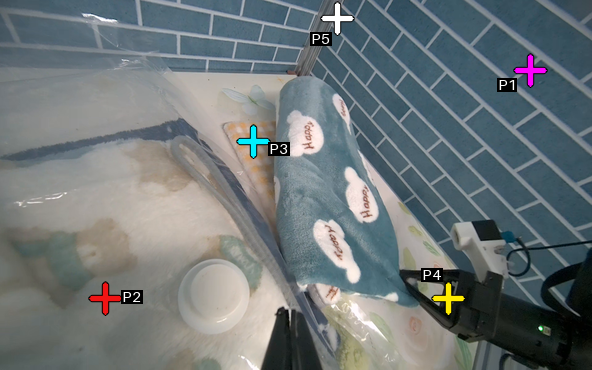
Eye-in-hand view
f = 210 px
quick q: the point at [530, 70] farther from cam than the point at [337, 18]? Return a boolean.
false
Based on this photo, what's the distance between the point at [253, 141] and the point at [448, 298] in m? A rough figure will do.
0.35 m
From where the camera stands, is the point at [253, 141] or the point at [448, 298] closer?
The closer one is the point at [448, 298].
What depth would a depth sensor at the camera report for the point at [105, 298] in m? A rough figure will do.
0.14 m.
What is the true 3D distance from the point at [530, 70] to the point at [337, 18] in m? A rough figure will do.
~0.40 m
